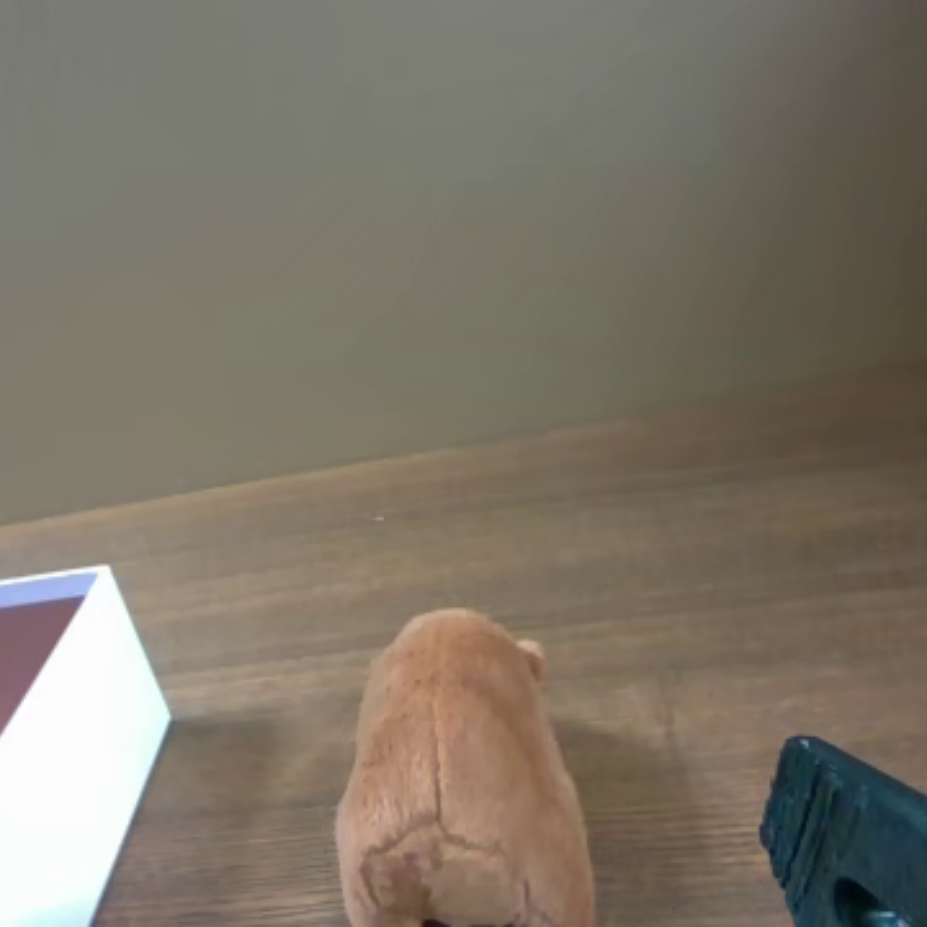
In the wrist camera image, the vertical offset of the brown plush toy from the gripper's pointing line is 126 mm down.
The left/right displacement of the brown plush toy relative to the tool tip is 24 mm to the right.
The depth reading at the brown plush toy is 243 mm.
